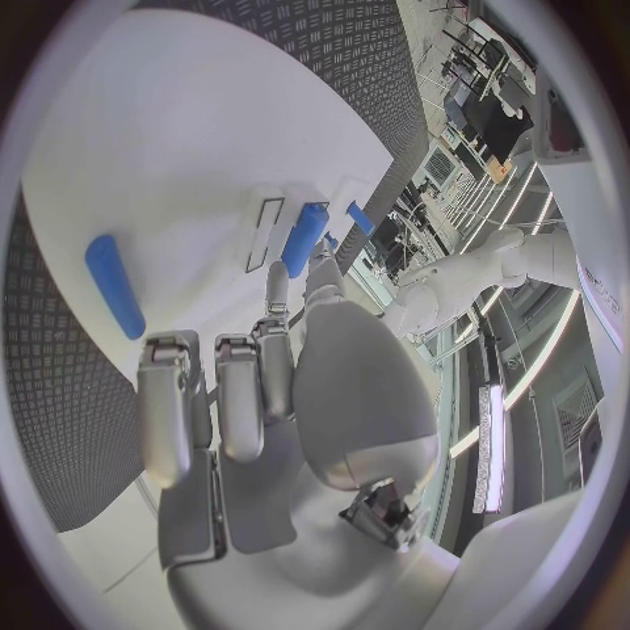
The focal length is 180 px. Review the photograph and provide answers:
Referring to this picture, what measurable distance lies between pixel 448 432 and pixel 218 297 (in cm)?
254.2

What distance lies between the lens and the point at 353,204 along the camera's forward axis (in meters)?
0.230

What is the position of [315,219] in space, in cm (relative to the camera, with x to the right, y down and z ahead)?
(0.5, -5.9, 13.1)

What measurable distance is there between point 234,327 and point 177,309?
101 millimetres

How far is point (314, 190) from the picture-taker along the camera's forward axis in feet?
0.471

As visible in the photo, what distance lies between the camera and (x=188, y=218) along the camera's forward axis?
78mm

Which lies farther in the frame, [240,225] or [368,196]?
[368,196]

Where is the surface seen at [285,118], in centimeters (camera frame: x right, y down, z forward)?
(-1.4, -9.2, 7.9)

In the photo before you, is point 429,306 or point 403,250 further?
point 403,250

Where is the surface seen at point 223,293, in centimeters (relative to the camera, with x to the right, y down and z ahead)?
(-7.8, -1.6, 15.2)

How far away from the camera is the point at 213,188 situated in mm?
78

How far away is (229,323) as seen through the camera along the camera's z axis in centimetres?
19.8

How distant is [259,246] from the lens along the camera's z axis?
0.427 feet

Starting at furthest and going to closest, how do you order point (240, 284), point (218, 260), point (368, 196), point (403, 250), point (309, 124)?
point (403, 250) > point (368, 196) > point (240, 284) > point (218, 260) > point (309, 124)

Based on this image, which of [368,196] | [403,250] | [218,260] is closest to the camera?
[218,260]

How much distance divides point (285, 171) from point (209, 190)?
0.057 metres

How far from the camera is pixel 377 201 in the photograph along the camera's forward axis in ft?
1.176

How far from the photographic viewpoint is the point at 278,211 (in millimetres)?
116

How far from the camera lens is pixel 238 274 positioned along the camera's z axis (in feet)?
0.497

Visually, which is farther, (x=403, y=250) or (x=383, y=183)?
(x=403, y=250)

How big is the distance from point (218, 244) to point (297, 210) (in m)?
0.062

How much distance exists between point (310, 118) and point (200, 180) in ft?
0.255

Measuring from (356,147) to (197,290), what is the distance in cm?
18.8
